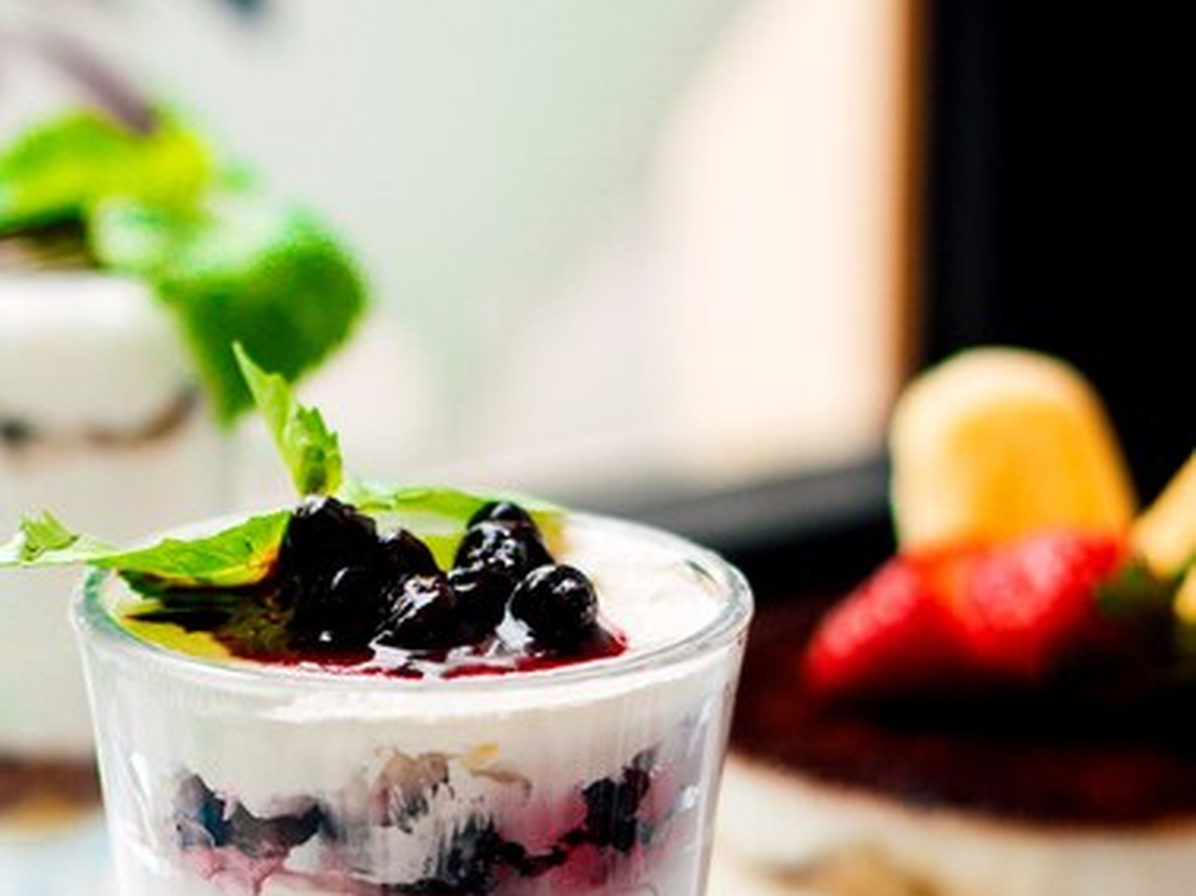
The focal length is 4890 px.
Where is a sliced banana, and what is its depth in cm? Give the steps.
Location: (1005, 452)
Endpoints: (891, 449), (1121, 455)
Span in pixels = sqrt((1121 - 891)^2 + (455 - 449)^2) = 230 px
Actual span ≈ 3.2 cm
Depth = focal length * actual span / span in pixels = 4890 * 3.2 / 230 = 68.0 cm
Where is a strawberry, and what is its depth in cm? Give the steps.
Location: (967, 616)
Endpoints: (806, 664), (1121, 563)
Span in pixels = sqrt((1121 - 806)^2 + (664 - 563)^2) = 331 px
Actual span ≈ 4.3 cm
Depth = focal length * actual span / span in pixels = 4890 * 4.3 / 331 = 63.5 cm
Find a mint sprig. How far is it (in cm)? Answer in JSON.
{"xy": [269, 528], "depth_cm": 52.0}
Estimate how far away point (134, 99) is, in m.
0.685
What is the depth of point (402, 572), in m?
0.512
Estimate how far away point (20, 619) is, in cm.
65.2
